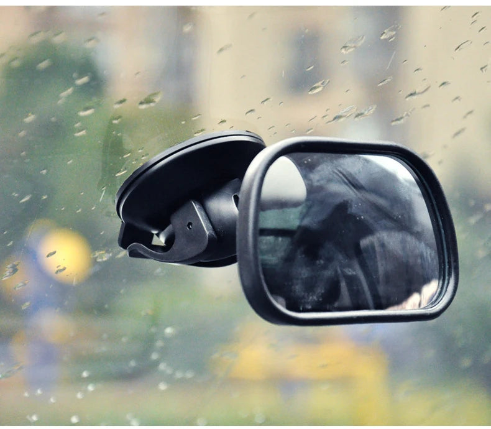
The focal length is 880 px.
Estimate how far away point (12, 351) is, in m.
0.404
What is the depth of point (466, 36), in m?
0.431
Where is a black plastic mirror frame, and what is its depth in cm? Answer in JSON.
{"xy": [354, 316], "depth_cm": 30.1}
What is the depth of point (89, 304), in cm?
41.4
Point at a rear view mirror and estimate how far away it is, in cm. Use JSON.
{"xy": [300, 226], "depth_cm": 30.6}
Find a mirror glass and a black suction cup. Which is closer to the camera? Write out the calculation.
Mirror glass: pixel (345, 234), depth ≈ 32.0 cm
Black suction cup: pixel (188, 201), depth ≈ 36.8 cm
Compare the depths: 32.0 < 36.8
Answer: mirror glass
